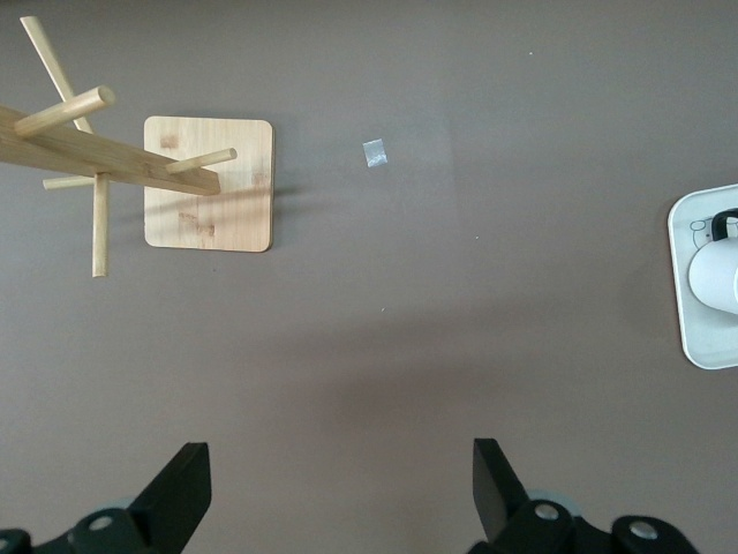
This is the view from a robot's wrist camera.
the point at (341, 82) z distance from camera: 21.1 inches
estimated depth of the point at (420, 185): 21.5 inches
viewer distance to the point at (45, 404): 23.8 inches
